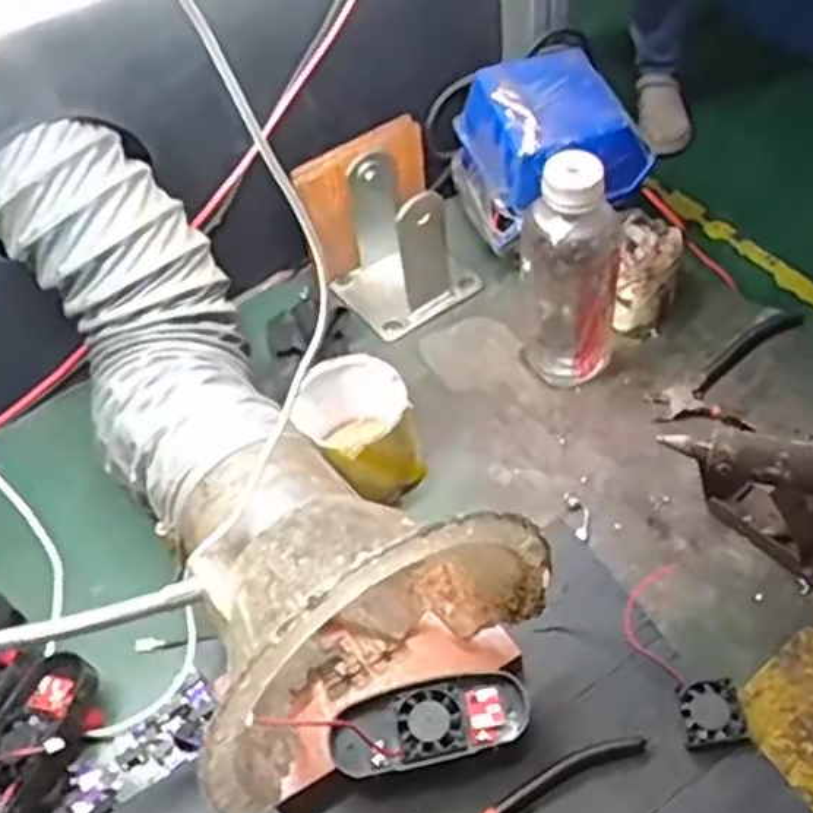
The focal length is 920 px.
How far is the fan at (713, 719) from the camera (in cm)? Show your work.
Endpoints: (704, 680), (717, 747)
Physical size: about 4.3 cm
Size in the image = sqrt((717 - 704)^2 + (747 - 680)^2) = 68 px
Distance = focal length * physical size / size in the image = 920 * 4.3 / 68 = 58.2 cm
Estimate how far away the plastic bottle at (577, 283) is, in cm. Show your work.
Endpoints: (570, 148), (570, 388)
Physical size: about 17.6 cm
Size in the image = 388 - 148 = 240 px
Distance = focal length * physical size / size in the image = 920 * 17.6 / 240 = 67.5 cm
